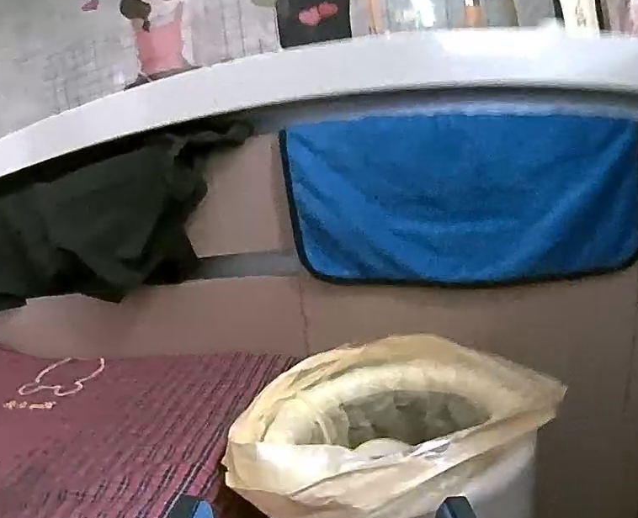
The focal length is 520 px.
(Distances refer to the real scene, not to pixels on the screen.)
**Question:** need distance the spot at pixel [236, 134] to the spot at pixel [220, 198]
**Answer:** 0.079 m

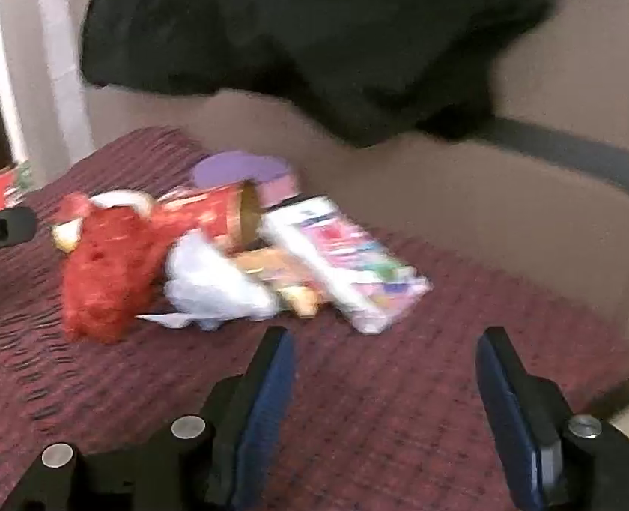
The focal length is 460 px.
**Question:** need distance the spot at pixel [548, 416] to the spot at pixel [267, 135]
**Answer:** 0.417 m

